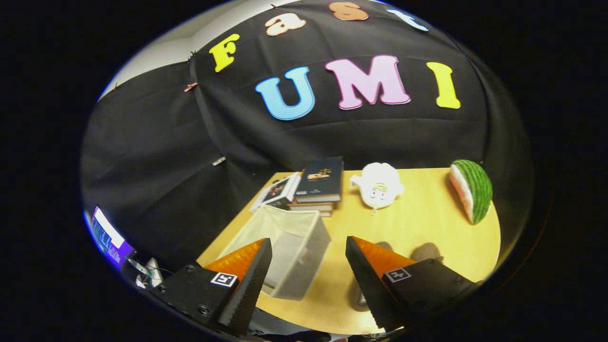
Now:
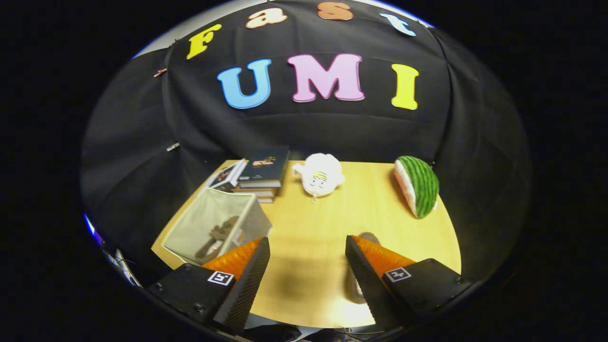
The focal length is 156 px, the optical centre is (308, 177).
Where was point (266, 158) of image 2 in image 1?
[321, 171]
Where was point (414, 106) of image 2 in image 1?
[457, 105]
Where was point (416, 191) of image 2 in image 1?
[474, 197]
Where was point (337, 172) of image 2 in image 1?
[395, 181]
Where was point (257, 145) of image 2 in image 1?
[308, 157]
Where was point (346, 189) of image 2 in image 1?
[405, 198]
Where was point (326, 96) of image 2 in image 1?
[372, 101]
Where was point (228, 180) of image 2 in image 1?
[283, 195]
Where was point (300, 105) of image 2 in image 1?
[347, 113]
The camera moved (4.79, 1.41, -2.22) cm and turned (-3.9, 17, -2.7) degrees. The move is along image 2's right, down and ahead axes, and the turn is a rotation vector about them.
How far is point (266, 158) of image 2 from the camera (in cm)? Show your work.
Same point in image 1: (321, 171)
Lens distortion: small
Without the rotation = (321, 171) rotated by (3.9, -17, 2.7) degrees = (275, 160)
Shift in x = 275 - 266 = 9 px, too small to triangulate
Depth by eye ≈ 64.3 cm
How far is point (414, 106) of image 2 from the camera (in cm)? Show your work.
Same point in image 1: (457, 105)
Lens distortion: too large to triangulate
Depth by eye ≈ 61.1 cm
